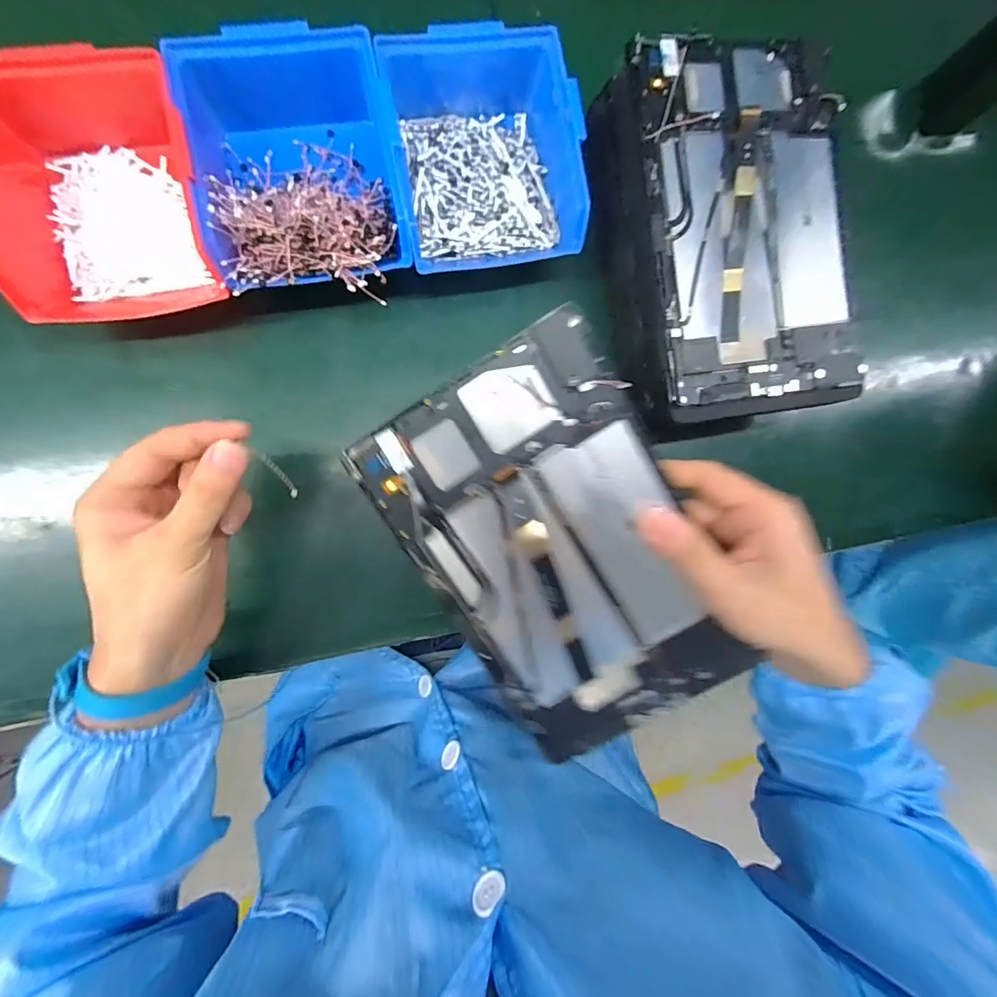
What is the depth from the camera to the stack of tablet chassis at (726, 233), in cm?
32.8
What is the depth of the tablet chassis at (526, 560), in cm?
26.0
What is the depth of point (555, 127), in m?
0.281
